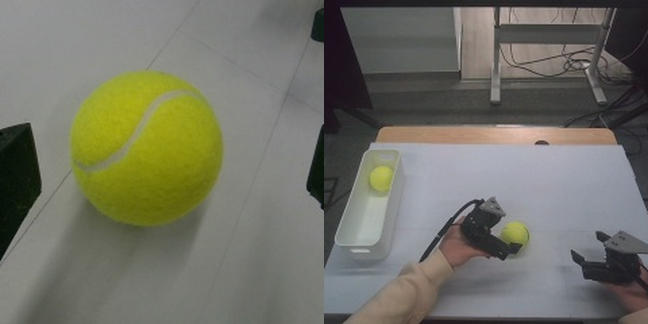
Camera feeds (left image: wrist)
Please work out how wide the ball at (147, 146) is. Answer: 6.0 centimeters.
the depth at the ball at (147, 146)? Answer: 10.0 centimeters.
